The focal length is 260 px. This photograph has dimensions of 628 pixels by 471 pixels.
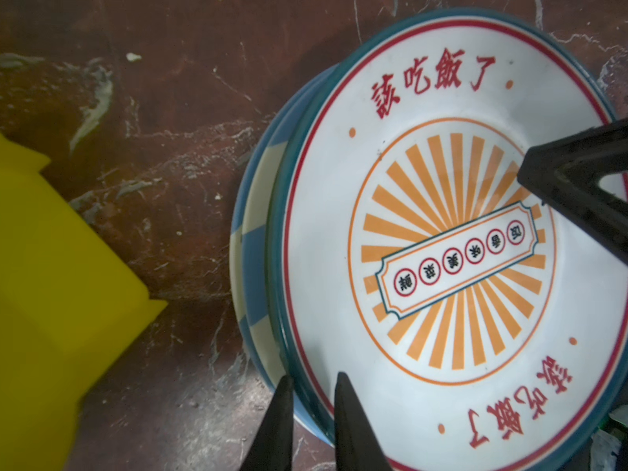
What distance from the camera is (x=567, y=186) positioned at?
4.11 inches

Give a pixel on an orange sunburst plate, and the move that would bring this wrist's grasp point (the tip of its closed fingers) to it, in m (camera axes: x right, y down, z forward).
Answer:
[456, 244], offset (0.075, -0.046, 0.044)

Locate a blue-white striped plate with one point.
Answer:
(254,252)

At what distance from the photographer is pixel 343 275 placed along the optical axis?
0.118 meters

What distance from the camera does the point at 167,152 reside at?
122 millimetres

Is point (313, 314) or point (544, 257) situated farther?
point (544, 257)

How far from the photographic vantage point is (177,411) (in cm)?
12.2

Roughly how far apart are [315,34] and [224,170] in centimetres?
8.3

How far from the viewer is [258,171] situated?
108 mm

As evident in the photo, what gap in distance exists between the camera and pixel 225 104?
0.419ft

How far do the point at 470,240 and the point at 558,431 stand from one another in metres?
0.098

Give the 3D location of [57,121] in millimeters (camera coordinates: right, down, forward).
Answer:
(-108, -45, 111)

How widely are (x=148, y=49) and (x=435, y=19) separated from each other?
12.6cm

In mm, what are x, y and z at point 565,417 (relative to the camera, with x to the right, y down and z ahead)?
(128, 87, 134)

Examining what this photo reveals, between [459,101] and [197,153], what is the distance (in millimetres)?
130

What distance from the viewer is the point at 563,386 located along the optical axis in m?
0.139

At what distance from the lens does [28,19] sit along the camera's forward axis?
0.357 feet

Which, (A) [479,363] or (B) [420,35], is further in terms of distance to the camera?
(A) [479,363]
